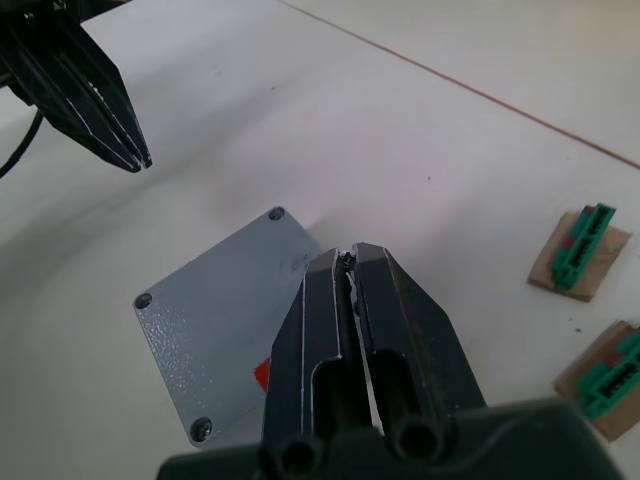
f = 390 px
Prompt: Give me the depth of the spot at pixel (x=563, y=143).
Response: The distance between the lens and the spot at pixel (x=563, y=143) is 0.243 meters.

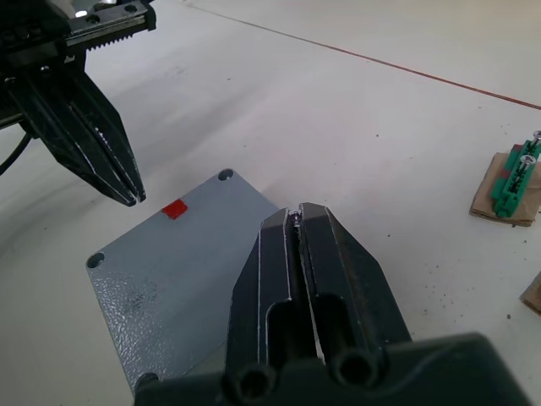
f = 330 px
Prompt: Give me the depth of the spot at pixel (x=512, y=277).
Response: The distance between the lens and the spot at pixel (x=512, y=277) is 0.148 meters.

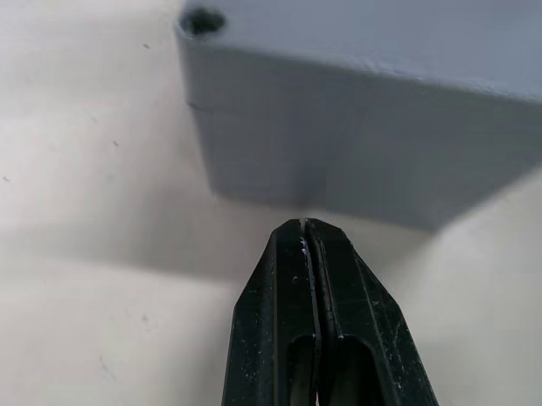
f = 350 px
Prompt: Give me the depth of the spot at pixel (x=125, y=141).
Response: The distance between the lens and the spot at pixel (x=125, y=141) is 0.108 meters.

